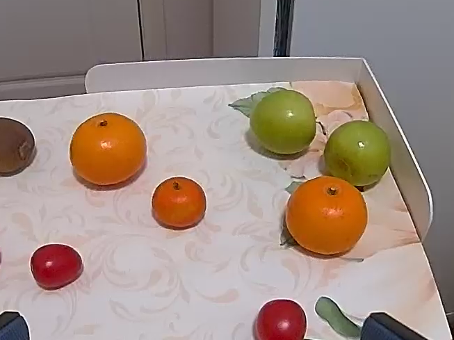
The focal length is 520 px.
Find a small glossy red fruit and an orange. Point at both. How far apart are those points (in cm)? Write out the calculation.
Small glossy red fruit: at (282, 324), depth ≈ 29.6 cm
Orange: at (325, 214), depth ≈ 34.0 cm
Gap in the image plane ≈ 7.2 cm
Depth gap = 34.0 − 29.6 = 4.4 cm
Total distance = √(gap in the image plane² + depth gap²) = √(7.2² + 4.4²) = 8.4 cm
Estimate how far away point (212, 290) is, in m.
0.347
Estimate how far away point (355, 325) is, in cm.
32.0
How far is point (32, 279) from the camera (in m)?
0.355
